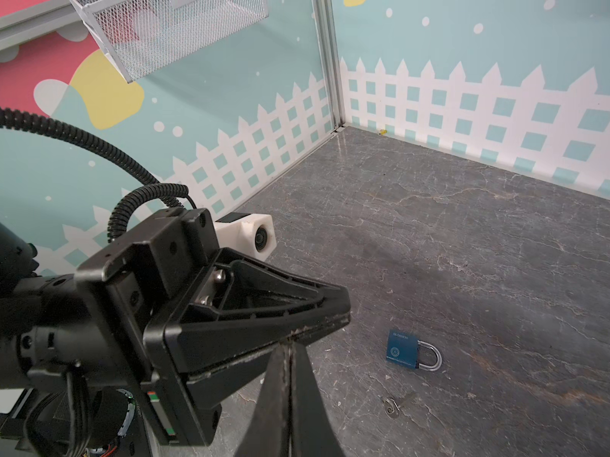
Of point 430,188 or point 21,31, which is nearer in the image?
point 21,31

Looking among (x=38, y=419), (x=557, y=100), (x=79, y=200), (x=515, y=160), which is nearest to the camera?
(x=38, y=419)

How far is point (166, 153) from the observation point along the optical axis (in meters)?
0.539

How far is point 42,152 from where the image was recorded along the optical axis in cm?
40.8

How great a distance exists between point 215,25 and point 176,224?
1.296 ft

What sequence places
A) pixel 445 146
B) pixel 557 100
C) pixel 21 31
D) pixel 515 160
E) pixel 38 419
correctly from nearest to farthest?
pixel 38 419 < pixel 21 31 < pixel 557 100 < pixel 515 160 < pixel 445 146

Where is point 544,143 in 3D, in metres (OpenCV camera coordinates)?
(0.423, -0.143, 0.476)

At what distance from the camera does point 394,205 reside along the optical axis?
51.5 cm

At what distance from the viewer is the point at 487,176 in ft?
1.665

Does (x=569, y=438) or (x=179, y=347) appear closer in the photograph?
(x=179, y=347)

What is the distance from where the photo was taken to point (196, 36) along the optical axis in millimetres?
369

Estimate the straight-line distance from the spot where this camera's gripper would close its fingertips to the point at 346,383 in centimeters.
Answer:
28.9

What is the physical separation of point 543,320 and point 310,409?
0.405 meters

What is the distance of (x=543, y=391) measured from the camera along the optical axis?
0.979 feet

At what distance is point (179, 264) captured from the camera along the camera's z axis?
12.4 cm

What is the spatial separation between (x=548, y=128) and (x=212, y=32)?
0.579 m

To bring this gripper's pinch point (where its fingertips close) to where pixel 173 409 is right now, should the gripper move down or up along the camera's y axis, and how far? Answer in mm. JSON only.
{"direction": "down", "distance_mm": 27}

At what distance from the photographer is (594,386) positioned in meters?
0.293

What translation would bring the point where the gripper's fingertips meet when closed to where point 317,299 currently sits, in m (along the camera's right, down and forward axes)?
(0.013, -0.014, 0.031)

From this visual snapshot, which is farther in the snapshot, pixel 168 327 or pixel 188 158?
pixel 188 158

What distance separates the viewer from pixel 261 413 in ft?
0.213

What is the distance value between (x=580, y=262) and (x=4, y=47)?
33.05 inches

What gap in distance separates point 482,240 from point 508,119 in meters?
0.241

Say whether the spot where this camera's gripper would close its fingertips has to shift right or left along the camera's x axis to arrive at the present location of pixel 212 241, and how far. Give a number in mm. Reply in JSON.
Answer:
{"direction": "left", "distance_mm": 48}

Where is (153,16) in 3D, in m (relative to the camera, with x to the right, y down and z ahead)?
(-0.207, -0.272, 0.327)

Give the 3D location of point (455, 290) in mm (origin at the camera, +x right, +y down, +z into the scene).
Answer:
(215, 83, 386)

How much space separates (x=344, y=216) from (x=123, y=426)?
0.464m
